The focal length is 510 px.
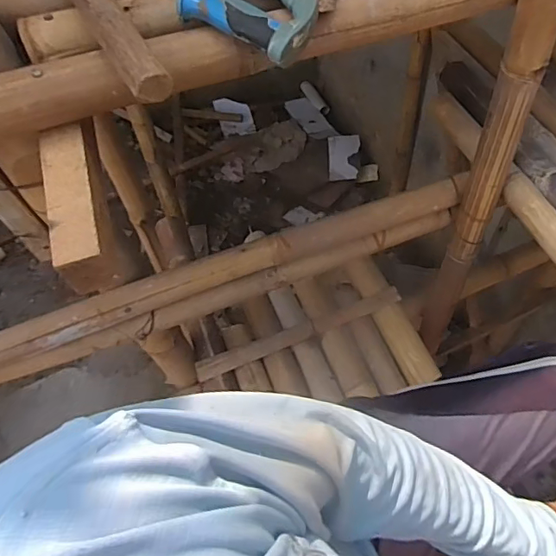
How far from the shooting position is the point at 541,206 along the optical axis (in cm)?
71.6

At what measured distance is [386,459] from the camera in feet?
1.347

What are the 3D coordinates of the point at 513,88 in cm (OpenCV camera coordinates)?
(29.0, -23.5, 57.0)

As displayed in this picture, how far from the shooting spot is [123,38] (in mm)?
390

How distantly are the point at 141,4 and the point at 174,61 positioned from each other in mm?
93

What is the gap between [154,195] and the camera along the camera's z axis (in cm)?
222.9

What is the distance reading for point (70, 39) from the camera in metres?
0.481

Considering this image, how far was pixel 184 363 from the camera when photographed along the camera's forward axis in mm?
1071

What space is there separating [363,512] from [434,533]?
0.084 m

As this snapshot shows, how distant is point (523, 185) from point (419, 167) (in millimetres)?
1985

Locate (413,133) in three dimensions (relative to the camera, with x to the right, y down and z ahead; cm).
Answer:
(71.5, -77.1, 251.3)

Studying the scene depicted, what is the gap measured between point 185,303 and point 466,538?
49.6 cm

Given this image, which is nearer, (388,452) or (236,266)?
(388,452)

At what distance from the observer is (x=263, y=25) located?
417mm

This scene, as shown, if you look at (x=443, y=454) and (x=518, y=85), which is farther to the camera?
(x=518, y=85)

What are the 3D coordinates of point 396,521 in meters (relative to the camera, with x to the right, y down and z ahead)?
(0.100, 0.193, 0.438)

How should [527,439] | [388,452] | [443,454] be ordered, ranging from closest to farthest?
[388,452] < [443,454] < [527,439]

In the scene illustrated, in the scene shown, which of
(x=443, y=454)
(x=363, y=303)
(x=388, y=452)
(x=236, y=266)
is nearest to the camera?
(x=388, y=452)

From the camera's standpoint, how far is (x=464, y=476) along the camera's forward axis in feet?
1.565

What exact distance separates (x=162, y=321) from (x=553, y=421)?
1.805 feet

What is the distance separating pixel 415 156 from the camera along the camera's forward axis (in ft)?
8.568

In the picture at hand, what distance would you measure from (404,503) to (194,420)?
9.67 inches
